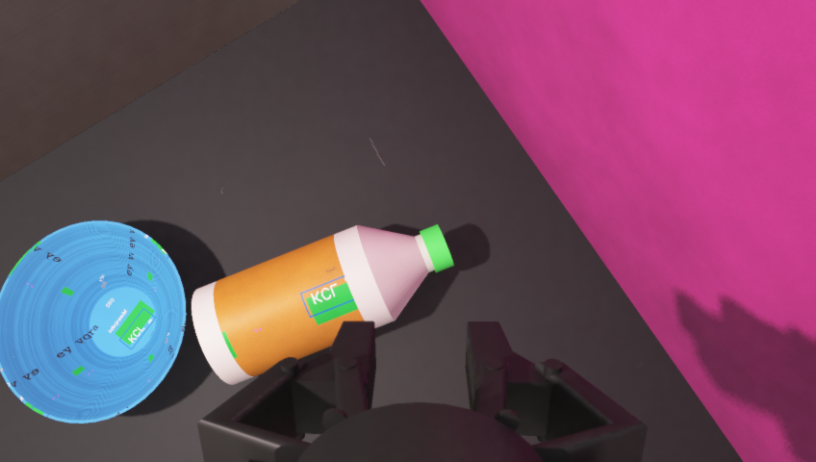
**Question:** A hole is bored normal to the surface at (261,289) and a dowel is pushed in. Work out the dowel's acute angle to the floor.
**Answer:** about 69 deg

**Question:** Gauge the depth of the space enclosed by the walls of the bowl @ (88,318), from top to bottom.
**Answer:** about 1.7 in

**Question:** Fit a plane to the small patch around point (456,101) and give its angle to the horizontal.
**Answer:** about 0 deg

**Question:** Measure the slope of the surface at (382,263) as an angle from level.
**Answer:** about 33 deg

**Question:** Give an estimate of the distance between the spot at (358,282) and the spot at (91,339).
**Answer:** about 8.7 in

